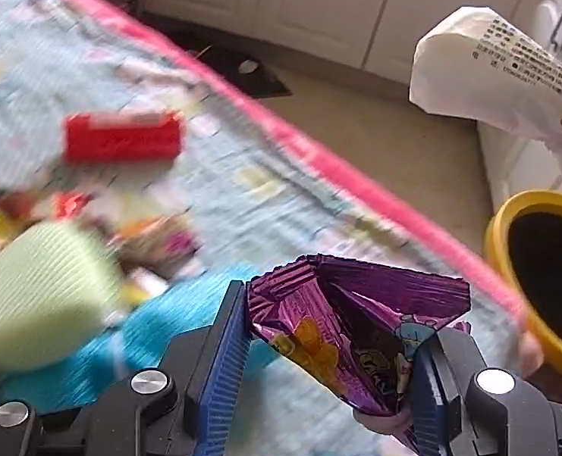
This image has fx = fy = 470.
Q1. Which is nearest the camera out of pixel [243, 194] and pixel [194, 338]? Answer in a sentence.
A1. Between pixel [243, 194] and pixel [194, 338], the one more in the foreground is pixel [194, 338].

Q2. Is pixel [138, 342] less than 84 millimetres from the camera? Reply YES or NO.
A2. NO.

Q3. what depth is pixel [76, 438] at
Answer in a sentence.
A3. The camera sees pixel [76, 438] at a depth of 70 millimetres.

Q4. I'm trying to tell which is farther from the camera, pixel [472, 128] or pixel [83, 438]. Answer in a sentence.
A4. Of pixel [472, 128] and pixel [83, 438], the more distant from the viewpoint is pixel [472, 128].

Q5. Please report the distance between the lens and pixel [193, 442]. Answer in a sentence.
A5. Pixel [193, 442] has a depth from the camera of 70 millimetres.

